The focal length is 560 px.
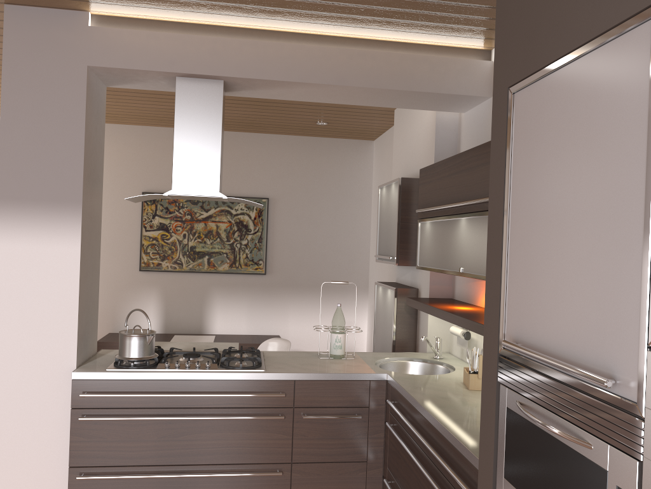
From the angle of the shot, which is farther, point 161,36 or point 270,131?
point 270,131

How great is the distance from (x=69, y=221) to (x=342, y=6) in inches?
67.1

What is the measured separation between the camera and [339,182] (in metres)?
6.00

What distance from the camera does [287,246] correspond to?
5.93m

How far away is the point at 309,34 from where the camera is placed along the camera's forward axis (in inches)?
119

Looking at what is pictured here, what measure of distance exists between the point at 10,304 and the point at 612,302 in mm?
2714

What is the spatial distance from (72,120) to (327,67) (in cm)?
133

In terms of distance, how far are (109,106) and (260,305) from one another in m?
2.40

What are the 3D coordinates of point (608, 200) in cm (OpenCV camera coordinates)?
(59, -9, 117)

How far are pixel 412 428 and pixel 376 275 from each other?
11.0 feet

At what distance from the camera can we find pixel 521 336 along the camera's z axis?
151cm

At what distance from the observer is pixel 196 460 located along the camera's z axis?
2.85 meters

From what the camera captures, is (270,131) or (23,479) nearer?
(23,479)

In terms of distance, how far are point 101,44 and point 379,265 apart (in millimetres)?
3457

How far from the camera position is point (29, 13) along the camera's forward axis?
2797 millimetres

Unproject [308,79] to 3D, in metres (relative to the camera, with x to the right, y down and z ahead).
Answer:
(-0.09, -0.88, 3.00)

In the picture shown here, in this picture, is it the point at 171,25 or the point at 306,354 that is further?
the point at 306,354

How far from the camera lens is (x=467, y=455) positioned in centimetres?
191

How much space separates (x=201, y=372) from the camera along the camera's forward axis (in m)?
2.85

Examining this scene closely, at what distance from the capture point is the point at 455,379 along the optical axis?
291 centimetres

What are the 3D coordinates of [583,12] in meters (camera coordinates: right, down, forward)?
(0.58, -0.52, 1.26)

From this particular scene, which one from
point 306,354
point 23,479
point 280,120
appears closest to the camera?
point 23,479

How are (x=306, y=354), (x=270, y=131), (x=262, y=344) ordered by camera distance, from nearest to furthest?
(x=306, y=354), (x=262, y=344), (x=270, y=131)
